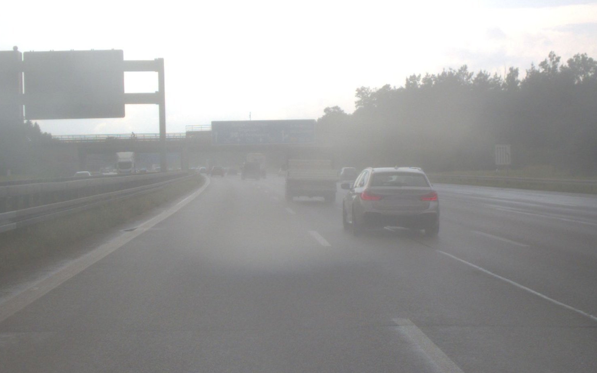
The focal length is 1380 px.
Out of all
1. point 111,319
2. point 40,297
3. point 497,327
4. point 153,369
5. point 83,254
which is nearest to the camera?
point 153,369

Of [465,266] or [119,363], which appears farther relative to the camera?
[465,266]

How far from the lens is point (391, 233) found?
27.6 m

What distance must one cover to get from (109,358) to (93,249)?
13.9 m

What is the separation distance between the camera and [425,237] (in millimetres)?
27569

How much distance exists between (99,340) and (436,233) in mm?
16572

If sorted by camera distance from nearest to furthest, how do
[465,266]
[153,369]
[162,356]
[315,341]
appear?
[153,369]
[162,356]
[315,341]
[465,266]

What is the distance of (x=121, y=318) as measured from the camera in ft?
44.8

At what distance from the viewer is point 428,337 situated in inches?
473

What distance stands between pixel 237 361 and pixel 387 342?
1721 mm

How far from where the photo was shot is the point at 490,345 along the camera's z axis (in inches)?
454

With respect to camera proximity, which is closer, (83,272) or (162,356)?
(162,356)

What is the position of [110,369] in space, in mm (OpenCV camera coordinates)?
(-1396, 1351, 10221)

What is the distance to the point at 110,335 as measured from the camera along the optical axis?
478 inches

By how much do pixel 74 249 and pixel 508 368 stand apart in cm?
1504

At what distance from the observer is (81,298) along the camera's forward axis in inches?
603

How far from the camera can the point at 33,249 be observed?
21.4 m

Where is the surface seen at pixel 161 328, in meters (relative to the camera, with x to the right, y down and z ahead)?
(-1.26, 1.30, 12.74)

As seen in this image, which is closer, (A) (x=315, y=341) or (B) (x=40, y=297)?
(A) (x=315, y=341)

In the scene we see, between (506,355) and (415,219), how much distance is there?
16.7m

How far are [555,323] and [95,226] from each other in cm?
1732

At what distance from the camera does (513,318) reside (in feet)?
44.7

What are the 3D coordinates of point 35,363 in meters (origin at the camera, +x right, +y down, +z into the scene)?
(-2.00, 1.34, 10.45)
